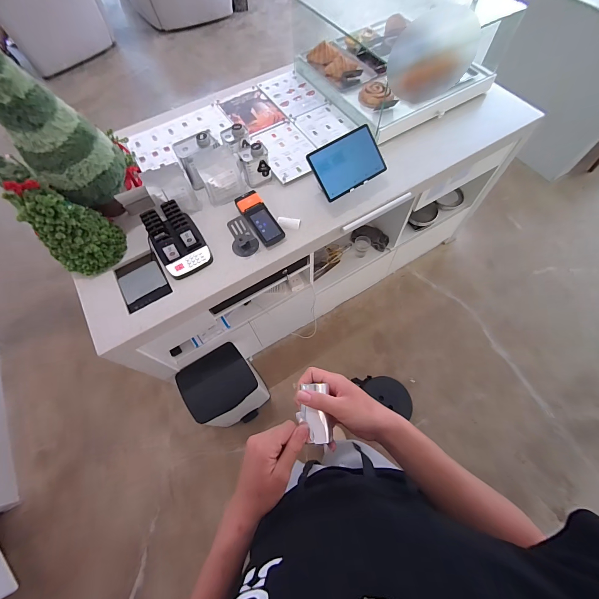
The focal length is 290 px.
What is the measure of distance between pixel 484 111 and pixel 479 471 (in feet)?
4.869

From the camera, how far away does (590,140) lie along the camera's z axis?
1574 mm

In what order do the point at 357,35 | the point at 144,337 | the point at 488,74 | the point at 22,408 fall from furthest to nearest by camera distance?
1. the point at 22,408
2. the point at 357,35
3. the point at 488,74
4. the point at 144,337

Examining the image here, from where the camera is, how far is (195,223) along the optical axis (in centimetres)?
96.2

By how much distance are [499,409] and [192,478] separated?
1371 millimetres

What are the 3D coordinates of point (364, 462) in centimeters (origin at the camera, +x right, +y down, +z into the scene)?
(13.6, 33.9, 60.0)

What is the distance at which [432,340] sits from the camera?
1482 mm

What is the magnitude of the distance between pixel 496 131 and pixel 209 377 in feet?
4.853

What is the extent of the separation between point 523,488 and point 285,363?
112.5cm

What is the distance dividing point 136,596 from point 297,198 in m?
1.620

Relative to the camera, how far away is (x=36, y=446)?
132.4cm

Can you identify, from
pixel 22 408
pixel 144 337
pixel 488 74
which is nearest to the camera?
pixel 144 337

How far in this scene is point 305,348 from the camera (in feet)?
4.954

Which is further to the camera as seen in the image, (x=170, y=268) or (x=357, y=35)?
(x=357, y=35)

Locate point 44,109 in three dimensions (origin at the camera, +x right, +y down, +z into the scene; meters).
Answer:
(-0.598, -0.446, 0.679)

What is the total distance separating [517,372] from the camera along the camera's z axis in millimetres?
1330

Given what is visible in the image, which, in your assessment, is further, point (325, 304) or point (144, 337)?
point (325, 304)

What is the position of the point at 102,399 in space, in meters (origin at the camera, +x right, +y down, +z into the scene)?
(-0.980, 0.495, 1.438)

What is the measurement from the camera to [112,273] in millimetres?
915

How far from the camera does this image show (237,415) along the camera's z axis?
1.364 metres

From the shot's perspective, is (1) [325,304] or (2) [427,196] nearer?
(2) [427,196]

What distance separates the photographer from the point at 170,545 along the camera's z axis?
1172mm

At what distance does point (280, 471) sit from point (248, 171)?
0.912m
